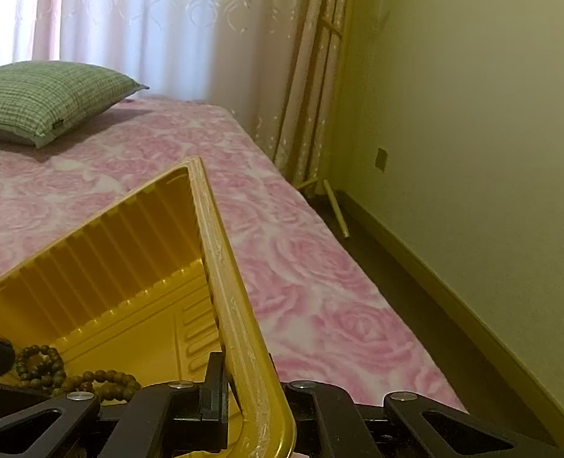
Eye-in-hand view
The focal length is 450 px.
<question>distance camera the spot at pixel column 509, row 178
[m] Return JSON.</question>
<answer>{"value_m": 1.25}</answer>
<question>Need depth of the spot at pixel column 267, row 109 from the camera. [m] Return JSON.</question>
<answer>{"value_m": 1.94}</answer>
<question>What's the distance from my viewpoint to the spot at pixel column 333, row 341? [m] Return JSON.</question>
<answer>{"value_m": 0.37}</answer>
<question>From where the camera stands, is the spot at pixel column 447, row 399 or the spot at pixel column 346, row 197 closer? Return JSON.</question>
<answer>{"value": "spot at pixel column 447, row 399"}</answer>
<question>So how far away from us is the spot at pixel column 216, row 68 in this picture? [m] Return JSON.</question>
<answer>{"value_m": 1.82}</answer>
